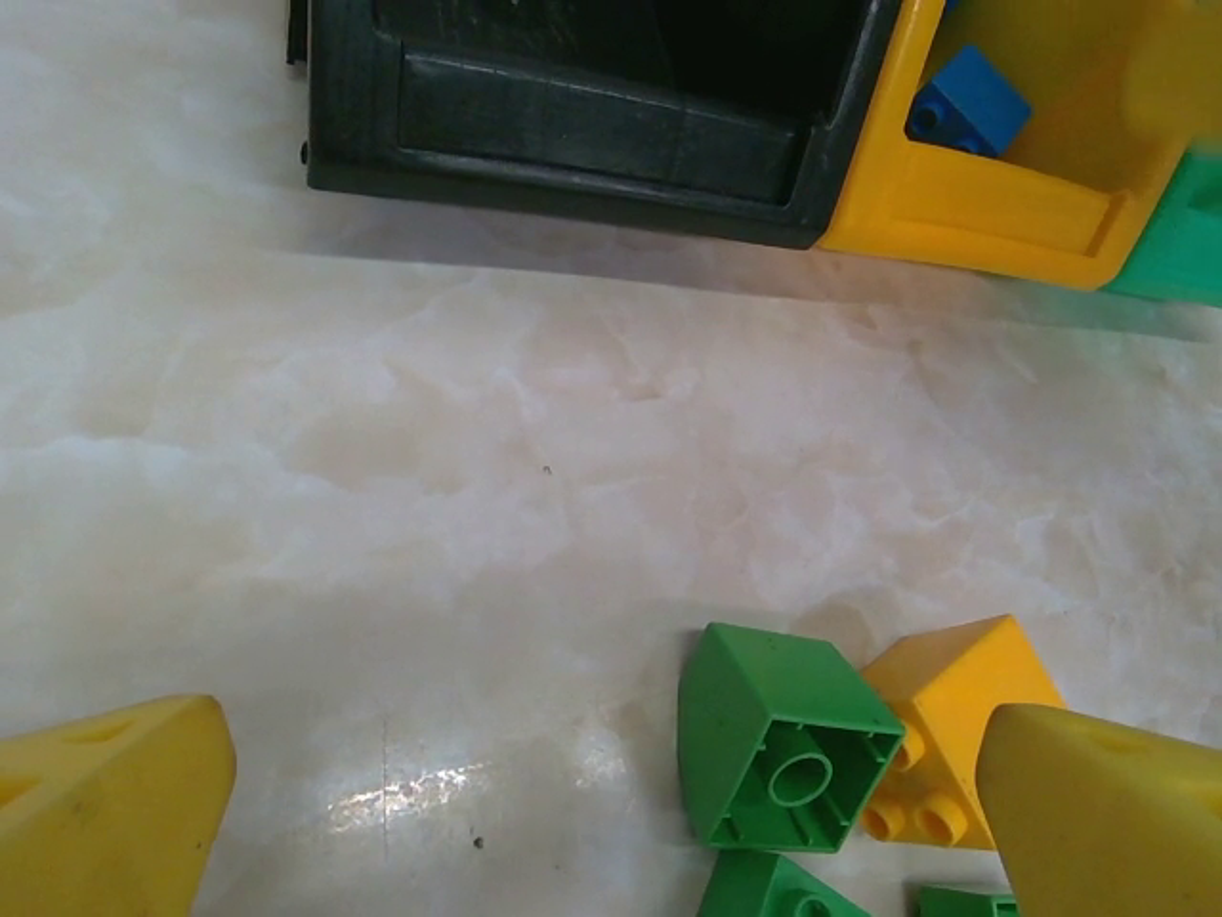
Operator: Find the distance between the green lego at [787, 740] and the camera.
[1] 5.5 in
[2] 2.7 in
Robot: [1]
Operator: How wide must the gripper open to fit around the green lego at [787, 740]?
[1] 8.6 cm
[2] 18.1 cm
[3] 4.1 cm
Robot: [3]
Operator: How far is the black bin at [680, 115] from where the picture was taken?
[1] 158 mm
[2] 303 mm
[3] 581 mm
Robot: [1]
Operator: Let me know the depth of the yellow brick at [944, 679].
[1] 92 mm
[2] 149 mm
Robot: [2]
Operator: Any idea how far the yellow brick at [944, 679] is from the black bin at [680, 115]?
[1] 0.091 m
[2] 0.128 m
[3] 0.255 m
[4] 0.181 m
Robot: [2]
